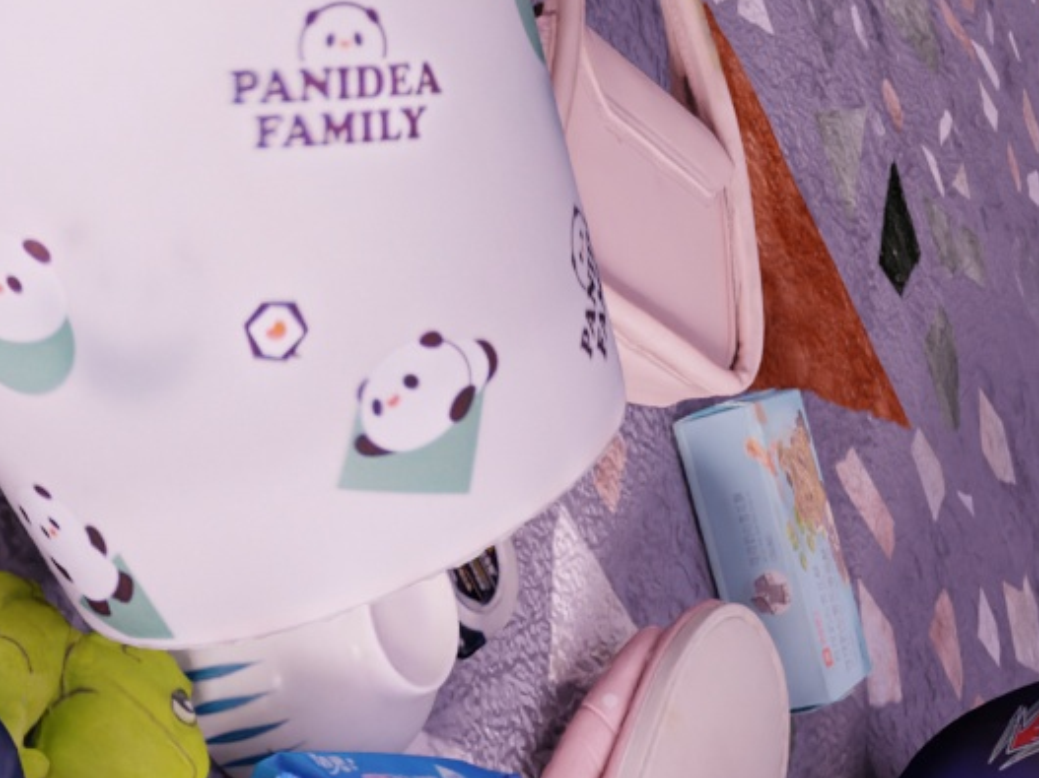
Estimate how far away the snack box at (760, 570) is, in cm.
100.4
